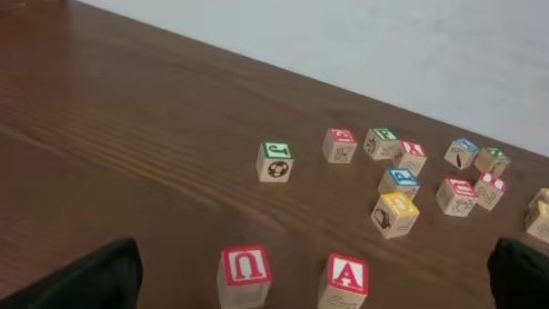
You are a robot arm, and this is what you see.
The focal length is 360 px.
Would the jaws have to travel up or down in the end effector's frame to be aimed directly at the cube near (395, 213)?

Down.

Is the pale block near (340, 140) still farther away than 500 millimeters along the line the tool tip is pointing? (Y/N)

N.

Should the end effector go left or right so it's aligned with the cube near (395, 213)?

Right.

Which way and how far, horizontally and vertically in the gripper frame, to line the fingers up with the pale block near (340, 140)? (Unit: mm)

Right by 33 millimeters, then down by 122 millimeters.

